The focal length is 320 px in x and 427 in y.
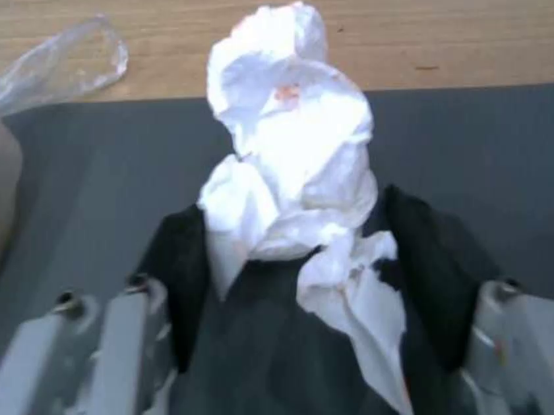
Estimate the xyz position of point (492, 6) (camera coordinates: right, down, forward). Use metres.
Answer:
(0.140, -0.098, 0.209)

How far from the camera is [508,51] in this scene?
7.26 inches

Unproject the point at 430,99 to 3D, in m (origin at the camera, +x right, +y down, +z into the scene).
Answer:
(0.076, -0.040, 0.160)

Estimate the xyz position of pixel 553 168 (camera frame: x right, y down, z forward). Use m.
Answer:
(0.120, -0.013, 0.140)

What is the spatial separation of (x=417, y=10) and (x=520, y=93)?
0.236 ft

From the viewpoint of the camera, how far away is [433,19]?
198 millimetres

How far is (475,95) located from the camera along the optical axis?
6.39 inches

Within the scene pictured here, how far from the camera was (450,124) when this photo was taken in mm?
151

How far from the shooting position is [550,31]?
19.6 centimetres

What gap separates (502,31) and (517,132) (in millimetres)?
73

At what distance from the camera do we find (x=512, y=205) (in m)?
0.129

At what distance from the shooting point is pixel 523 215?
0.127 metres

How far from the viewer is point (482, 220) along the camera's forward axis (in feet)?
0.411

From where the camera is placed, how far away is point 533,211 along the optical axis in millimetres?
128
